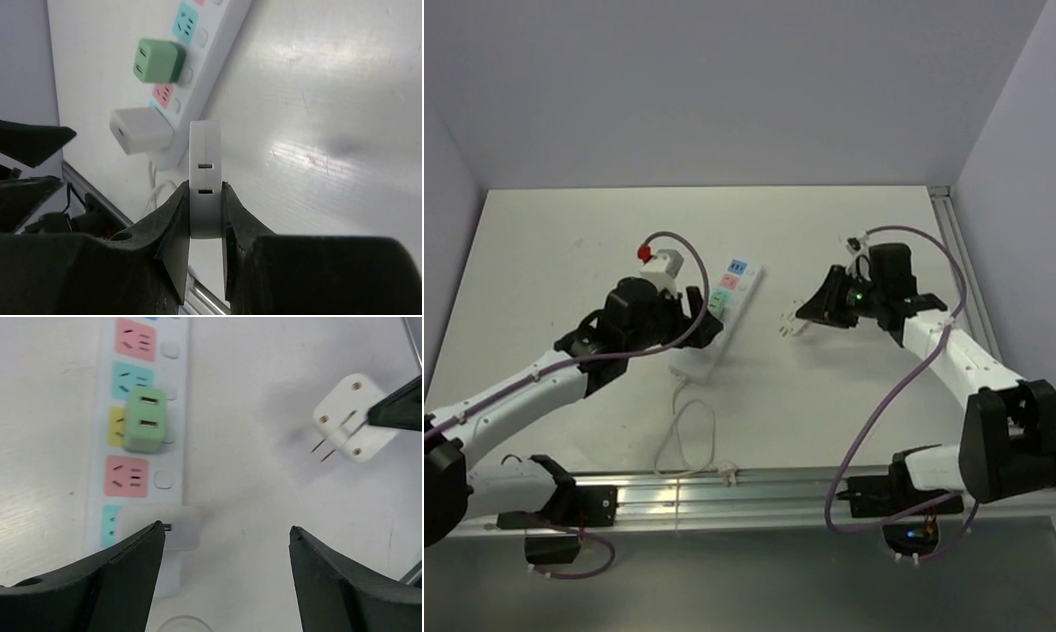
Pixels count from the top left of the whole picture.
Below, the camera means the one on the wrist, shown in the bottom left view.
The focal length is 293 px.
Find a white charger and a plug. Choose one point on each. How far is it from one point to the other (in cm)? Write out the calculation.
White charger: at (183, 527), depth ~ 20.7 cm
Plug: at (350, 428), depth ~ 25.3 cm
Offset in the image plane ~ 15.8 cm
Depth offset = 25.3 - 20.7 = 4.6 cm
Distance = sqrt(offset in the image plane**2 + depth offset**2) = sqrt(15.8**2 + 4.6**2) = 16.5 cm
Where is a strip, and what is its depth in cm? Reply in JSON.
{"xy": [174, 414], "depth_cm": 27.0}
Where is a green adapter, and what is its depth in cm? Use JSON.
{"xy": [146, 419], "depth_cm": 21.8}
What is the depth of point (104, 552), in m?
0.10
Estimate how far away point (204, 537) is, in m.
0.30
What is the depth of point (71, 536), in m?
0.24
